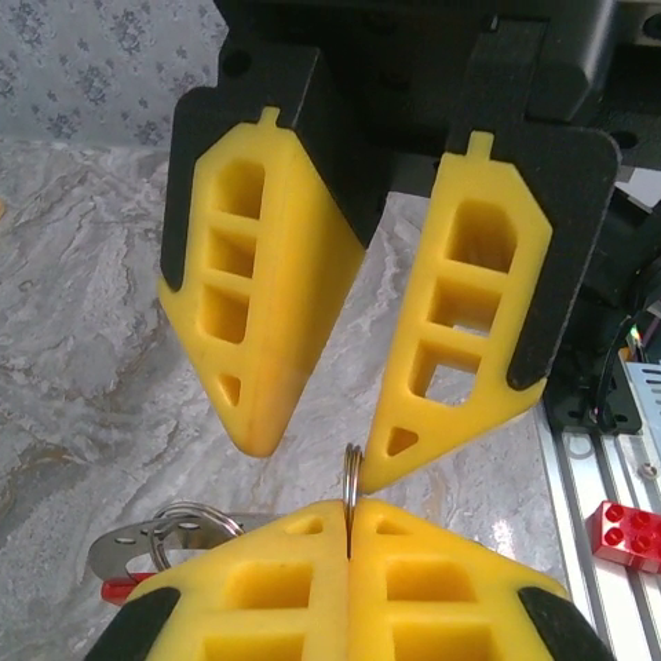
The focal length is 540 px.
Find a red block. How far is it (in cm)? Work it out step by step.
Pixel: (642, 540)
Edges: (644, 570), (659, 515)
Apparent size = sqrt((659 - 644)**2 + (570 - 515)**2) = 57 px
Physical size ~ 3.6 cm
Distance from the camera = focal length * physical size / apparent size = 540 * 3.6 / 57 = 34.1 cm
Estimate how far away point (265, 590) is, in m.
0.07
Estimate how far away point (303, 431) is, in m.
0.40
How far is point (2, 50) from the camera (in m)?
0.64
